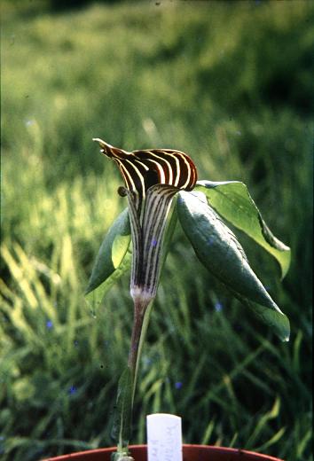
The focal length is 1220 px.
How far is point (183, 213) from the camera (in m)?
0.655
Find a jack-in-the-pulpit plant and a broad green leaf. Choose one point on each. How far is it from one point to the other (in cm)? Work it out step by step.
Jack-in-the-pulpit plant: pixel (150, 245), depth ≈ 68.8 cm
Broad green leaf: pixel (225, 257), depth ≈ 64.3 cm
Gap across the image ≈ 4.1 cm
Depth gap = 68.8 − 64.3 = 4.5 cm
Distance = √(gap across the image² + depth gap²) = √(4.1² + 4.5²) = 6.1 cm
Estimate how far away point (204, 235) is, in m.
0.647
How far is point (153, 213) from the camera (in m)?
0.690
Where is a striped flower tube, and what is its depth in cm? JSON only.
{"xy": [150, 206], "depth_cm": 68.7}
